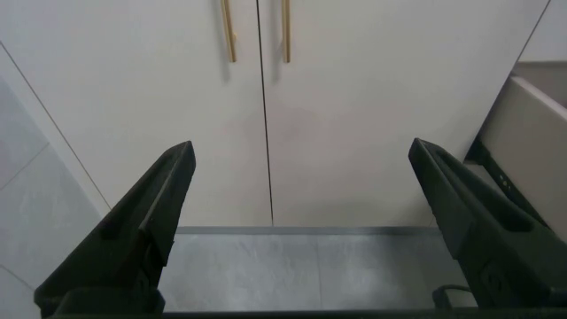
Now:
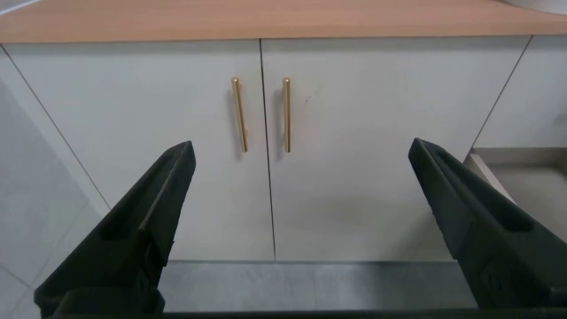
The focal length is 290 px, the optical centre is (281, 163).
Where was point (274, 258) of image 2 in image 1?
[272, 223]
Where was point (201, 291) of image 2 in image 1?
[189, 264]
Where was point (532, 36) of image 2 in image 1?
out of view
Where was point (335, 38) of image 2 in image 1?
out of view
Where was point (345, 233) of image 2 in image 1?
[354, 188]
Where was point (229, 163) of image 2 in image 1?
[215, 85]
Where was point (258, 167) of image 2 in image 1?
[250, 91]
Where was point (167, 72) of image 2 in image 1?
out of view
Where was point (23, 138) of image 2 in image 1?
out of view
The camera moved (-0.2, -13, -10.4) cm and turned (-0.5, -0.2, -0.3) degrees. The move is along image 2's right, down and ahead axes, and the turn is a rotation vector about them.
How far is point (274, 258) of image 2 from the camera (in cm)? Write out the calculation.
In image 1: (272, 223)
Lens distortion: small
With the camera's turn undone = (272, 223) rotated by (0.5, 0.2, 0.3) degrees = (273, 220)
Disparity in y = 220 − 258 = -38 px
Pixels from centre = 220 − 163 = 57 px
Depth = (focal length × move down − pixels from centre × move ahead) / disparity = (290 × (-13) − 57 × (-10.4)) / (-38) = (-3770 − (-592.8)) / (-38) = -3177.2 / (-38) = 83.6 cm
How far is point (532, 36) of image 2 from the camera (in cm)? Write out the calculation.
In image 1: out of view, so can't triangulate
Estimated depth ≈ 41.2 cm
